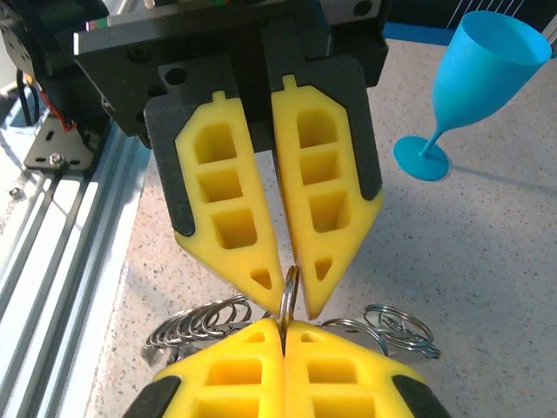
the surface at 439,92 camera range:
0.346 metres
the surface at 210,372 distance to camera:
0.067 metres
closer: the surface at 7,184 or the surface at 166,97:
The surface at 166,97
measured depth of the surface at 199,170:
0.091 metres
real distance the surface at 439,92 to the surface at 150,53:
0.330 metres
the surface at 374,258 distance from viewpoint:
0.356 metres
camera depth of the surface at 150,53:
0.096 metres
